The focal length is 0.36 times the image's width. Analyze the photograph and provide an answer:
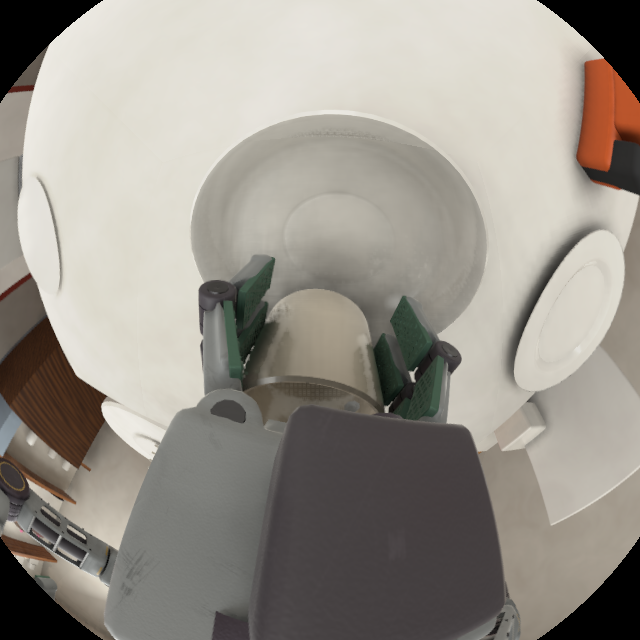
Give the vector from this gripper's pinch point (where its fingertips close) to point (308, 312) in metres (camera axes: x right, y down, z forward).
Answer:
(-0.012, -0.005, -0.004)

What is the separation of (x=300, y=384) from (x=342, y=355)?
89 mm

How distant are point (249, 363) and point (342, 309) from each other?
2.53 inches

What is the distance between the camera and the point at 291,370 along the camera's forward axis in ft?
0.30

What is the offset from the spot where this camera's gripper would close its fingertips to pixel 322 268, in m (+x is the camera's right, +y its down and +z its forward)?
(-0.003, -0.040, 0.039)

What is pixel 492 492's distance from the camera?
4.209 ft

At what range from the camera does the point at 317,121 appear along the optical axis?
6.8cm

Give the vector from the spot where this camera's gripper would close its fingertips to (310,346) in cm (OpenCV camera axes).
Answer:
(-0.9, 1.1, -3.0)

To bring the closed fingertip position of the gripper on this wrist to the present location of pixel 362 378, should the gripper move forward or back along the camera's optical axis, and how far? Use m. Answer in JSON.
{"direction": "back", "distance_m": 0.035}

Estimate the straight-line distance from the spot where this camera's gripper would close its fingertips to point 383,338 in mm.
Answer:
40

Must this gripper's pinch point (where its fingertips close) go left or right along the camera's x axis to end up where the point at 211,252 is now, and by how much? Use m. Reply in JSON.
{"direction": "left", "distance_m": 0.077}

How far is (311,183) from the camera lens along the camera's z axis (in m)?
0.12

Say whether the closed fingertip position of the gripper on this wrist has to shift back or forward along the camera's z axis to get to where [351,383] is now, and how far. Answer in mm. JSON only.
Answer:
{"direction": "back", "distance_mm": 43}

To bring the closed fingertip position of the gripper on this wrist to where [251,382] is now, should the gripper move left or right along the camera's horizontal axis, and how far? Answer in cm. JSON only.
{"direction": "left", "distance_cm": 3.5}

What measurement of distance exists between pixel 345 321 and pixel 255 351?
0.05m

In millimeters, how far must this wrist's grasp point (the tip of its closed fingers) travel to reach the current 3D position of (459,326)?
155

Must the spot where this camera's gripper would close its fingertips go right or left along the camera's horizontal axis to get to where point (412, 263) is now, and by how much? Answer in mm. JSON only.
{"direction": "right", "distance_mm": 60}

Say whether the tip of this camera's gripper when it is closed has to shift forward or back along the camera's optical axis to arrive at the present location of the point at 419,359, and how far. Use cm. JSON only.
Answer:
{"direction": "back", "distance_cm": 3.1}

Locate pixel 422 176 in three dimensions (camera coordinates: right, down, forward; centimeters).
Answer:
(5.3, -7.4, 9.6)

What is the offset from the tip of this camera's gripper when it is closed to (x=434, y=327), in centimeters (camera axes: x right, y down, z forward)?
(7.9, 0.5, 2.0)
